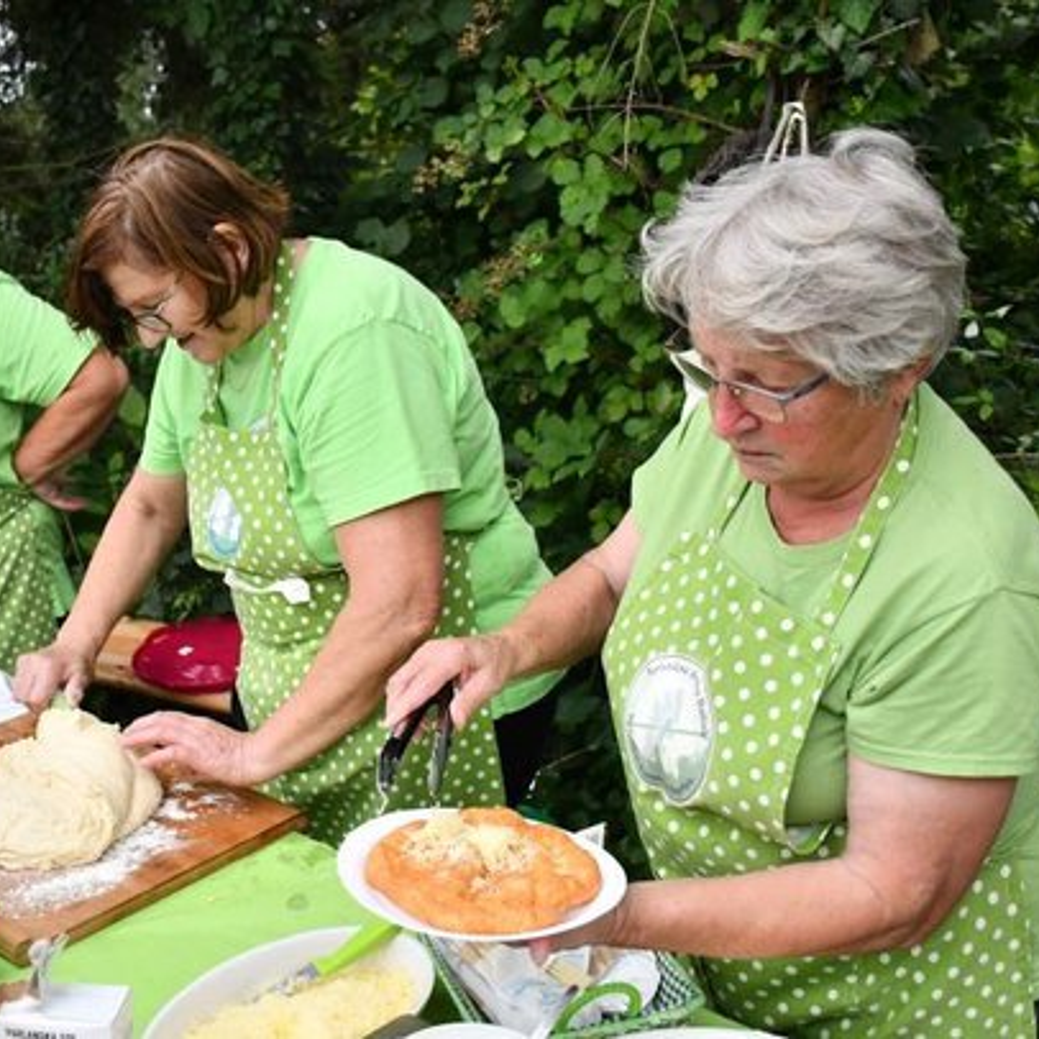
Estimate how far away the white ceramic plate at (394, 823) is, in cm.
136.6
